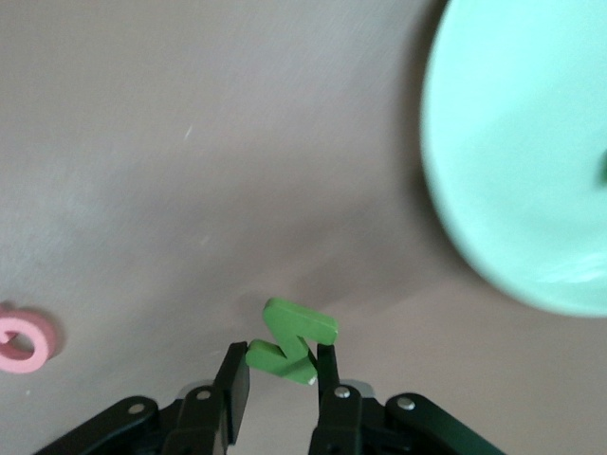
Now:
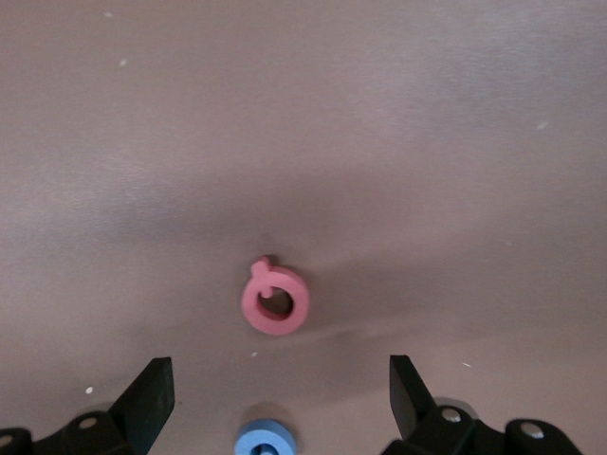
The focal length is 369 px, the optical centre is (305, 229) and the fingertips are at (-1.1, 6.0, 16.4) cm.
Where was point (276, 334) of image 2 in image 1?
[26, 371]
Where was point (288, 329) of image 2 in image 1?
[36, 365]
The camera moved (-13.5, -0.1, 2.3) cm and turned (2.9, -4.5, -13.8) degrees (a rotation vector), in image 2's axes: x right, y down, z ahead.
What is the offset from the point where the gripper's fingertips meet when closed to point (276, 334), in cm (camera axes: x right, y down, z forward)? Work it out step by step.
In image 1: (26, 371)
Lens distortion: small
With the camera's turn undone = (26, 371) rotated by (-2.9, 4.5, 13.8) degrees = (39, 319)
Disparity in x = 39 − 276 = -237 px
Pixels from centre = 39 − 305 = -266 px
Depth = (focal length × move right − pixels from centre × move ahead) ÷ disparity = (369 × (-13.5) − (-266) × 2.3) ÷ (-237) = (-4981.5 − (-611.8)) ÷ (-237) = -4369.7 ÷ (-237) = 18.4 cm
Right of the camera = (x − centre x) × depth ÷ focal length = (276 − 305) × 18.4 ÷ 369 = -1.4 cm
Down from the camera = (y − centre y) × depth ÷ focal length = (334 − 229) × 18.4 ÷ 369 = 5.2 cm
From the fingertips = (right, down, depth) − fingertips = (-1.4, 5.2, 18.4) − (-1.1, 6.0, 16.4) = (-0.3, -0.8, 2.0) cm
Between the fingers? no
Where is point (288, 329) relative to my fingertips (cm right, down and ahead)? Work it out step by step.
In image 1: (36, 365)
Lens distortion: small
With the camera's turn undone = (36, 365) rotated by (-2.9, 4.5, 13.8) degrees = (49, 316)
Disparity in x = 49 − 288 = -239 px
Pixels from centre = 49 − 305 = -256 px
Depth = (focal length × move right − pixels from centre × move ahead) ÷ disparity = (369 × (-13.5) − (-256) × 2.3) ÷ (-239) = (-4981.5 − (-588.8)) ÷ (-239) = -4392.7 ÷ (-239) = 18.4 cm
Right of the camera = (x − centre x) × depth ÷ focal length = (288 − 305) × 18.4 ÷ 369 = -0.8 cm
Down from the camera = (y − centre y) × depth ÷ focal length = (329 − 229) × 18.4 ÷ 369 = 5.0 cm
From the fingertips = (right, down, depth) − fingertips = (-0.8, 5.0, 18.4) − (-1.1, 6.0, 16.4) = (0.3, -1.0, 2.0) cm
Between the fingers? no
